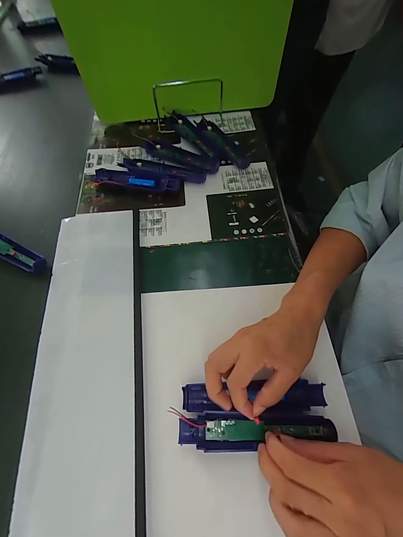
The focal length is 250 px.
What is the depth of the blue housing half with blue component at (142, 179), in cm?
48.2
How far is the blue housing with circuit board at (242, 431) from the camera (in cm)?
29.6
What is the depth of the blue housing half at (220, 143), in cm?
52.9
